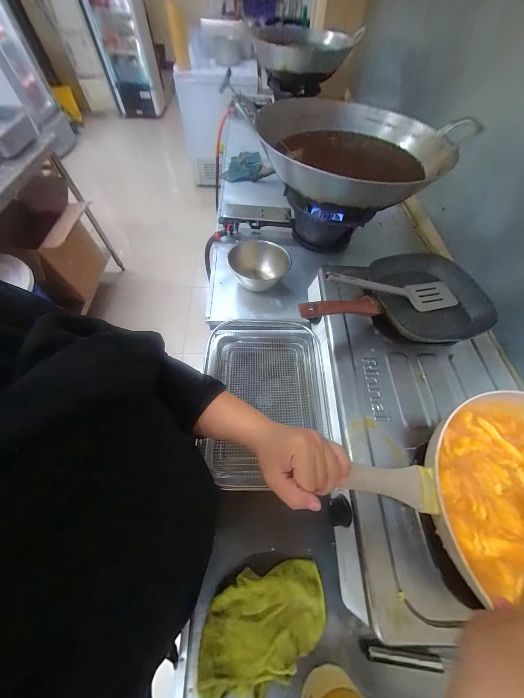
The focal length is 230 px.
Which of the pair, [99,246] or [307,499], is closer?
[307,499]

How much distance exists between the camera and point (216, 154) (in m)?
1.955

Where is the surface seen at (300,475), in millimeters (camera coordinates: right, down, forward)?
(41, 134, 241)

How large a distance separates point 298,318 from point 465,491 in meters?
0.475

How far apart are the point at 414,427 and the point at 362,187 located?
0.520 metres

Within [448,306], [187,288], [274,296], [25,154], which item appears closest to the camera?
[448,306]

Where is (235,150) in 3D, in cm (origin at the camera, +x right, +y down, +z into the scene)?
(-13.1, -97.4, 112.4)

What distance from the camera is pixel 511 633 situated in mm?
136

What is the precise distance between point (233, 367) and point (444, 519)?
0.473m

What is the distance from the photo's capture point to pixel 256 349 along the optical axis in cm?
62.1

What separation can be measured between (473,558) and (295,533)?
0.869 ft

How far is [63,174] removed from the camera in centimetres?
123.6

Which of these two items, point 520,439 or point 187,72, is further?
point 187,72

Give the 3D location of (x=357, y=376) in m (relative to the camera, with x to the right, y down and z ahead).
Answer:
(0.198, 0.056, 0.472)

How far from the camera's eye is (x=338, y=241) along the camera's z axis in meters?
0.793

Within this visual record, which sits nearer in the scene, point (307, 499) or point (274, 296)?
point (307, 499)

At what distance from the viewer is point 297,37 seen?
1.218 meters

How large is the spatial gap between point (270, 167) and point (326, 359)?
0.990 m

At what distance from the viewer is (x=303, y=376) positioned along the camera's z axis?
0.593 m

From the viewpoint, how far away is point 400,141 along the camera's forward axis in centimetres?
73.7

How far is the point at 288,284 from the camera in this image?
74.3 centimetres

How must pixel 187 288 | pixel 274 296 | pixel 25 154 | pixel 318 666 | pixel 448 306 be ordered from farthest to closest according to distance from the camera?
pixel 187 288 → pixel 25 154 → pixel 274 296 → pixel 448 306 → pixel 318 666

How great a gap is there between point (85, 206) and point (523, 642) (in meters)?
1.932
